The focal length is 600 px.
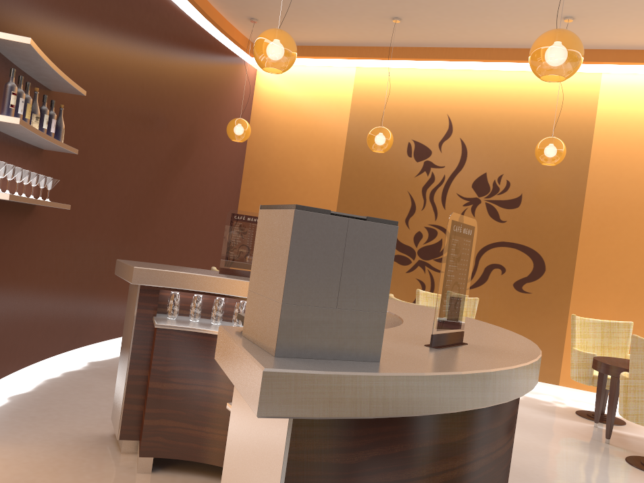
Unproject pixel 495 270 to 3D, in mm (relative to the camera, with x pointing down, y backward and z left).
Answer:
(366, -7456, -2168)

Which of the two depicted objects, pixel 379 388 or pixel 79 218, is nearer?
pixel 379 388

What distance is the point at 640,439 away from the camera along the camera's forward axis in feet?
18.0

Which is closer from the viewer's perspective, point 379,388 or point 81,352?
point 379,388

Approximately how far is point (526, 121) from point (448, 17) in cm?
176

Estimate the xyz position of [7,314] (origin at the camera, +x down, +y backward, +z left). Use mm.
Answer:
(518, -4268, 2240)

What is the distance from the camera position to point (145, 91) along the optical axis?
6.27m

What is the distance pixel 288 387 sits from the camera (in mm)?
1202

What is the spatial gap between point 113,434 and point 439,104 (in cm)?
579

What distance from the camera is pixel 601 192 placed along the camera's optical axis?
709 cm

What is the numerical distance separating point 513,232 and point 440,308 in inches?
234

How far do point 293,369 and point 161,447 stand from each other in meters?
2.38

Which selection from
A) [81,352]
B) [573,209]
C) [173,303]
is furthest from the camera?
[573,209]

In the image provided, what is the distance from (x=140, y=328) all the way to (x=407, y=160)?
205 inches

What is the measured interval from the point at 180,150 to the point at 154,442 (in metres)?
4.55

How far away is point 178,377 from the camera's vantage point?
10.8 feet

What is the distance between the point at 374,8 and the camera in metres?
6.52

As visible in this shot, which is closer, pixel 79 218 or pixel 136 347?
pixel 136 347

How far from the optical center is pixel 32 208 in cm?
444

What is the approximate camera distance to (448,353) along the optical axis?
5.66 feet

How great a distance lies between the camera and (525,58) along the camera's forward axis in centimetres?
706

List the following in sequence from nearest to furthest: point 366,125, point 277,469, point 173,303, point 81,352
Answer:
point 277,469, point 173,303, point 81,352, point 366,125

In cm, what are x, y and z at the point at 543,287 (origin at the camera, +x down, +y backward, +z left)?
(55, -725, -269)
